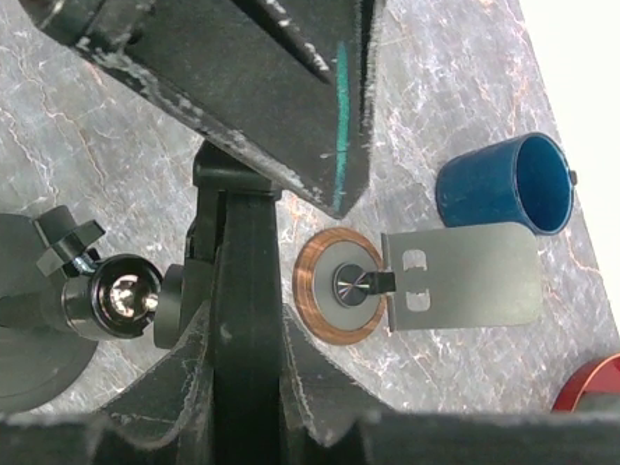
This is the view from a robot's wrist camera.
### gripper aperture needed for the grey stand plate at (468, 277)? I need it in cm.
Close to 9.1 centimeters.

